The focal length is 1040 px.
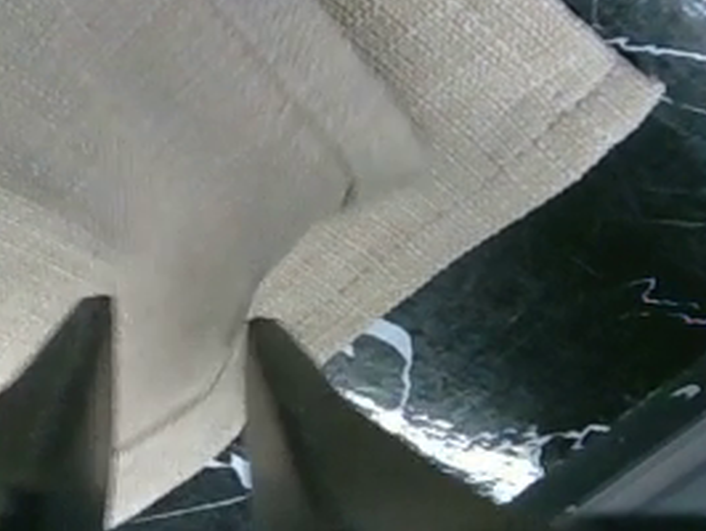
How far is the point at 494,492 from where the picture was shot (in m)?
0.219

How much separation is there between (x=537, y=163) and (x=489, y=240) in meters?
0.016

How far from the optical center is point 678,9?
0.149m

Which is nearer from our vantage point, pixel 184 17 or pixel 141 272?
pixel 184 17

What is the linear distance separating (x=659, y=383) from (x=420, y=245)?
0.063 m

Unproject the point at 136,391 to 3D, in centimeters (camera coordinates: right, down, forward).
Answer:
(-3.8, 2.2, 18.0)

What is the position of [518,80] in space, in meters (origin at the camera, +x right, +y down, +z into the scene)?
(0.023, -0.026, 0.152)

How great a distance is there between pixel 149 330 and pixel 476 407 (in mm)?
65

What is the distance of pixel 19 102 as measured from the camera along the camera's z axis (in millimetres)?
137

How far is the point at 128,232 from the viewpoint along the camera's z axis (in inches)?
6.12

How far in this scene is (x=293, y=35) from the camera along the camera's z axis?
13.9 centimetres

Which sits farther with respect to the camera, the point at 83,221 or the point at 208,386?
the point at 208,386

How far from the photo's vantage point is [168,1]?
13.1 cm

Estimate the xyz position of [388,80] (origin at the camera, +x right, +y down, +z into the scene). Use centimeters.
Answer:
(0.5, -2.6, 14.7)

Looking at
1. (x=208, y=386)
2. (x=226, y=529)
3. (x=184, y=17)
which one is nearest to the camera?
(x=184, y=17)

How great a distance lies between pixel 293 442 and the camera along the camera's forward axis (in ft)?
0.327

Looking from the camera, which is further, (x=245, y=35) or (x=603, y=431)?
(x=603, y=431)

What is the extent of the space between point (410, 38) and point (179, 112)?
0.033 meters

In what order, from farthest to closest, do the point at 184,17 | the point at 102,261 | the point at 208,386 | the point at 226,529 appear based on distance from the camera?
the point at 226,529 → the point at 208,386 → the point at 102,261 → the point at 184,17

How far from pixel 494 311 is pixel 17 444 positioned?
0.348 ft

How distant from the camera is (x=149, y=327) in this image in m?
0.170

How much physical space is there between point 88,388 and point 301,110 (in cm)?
5.4

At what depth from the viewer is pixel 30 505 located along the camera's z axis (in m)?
0.079
